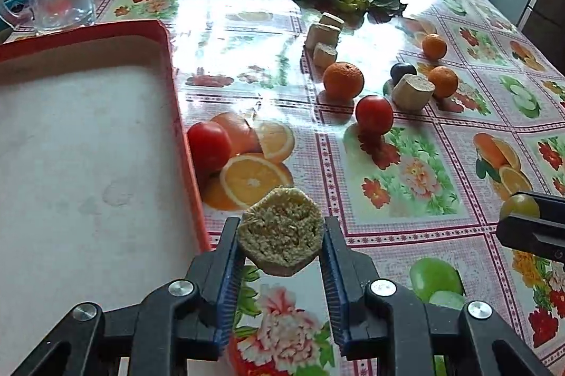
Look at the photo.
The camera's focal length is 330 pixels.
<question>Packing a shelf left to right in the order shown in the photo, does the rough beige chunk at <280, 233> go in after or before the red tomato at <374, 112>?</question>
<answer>before</answer>
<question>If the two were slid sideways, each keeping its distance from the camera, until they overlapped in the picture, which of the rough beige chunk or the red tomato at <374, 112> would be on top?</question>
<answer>the rough beige chunk</answer>
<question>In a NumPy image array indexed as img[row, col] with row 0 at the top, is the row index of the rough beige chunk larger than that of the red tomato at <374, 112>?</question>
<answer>yes</answer>
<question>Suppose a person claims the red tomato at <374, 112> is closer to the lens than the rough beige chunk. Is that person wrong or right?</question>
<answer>wrong</answer>
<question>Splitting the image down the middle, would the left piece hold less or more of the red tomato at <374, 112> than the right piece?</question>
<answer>less</answer>
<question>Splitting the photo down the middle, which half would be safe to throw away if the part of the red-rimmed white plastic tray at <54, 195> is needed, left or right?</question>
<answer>right</answer>
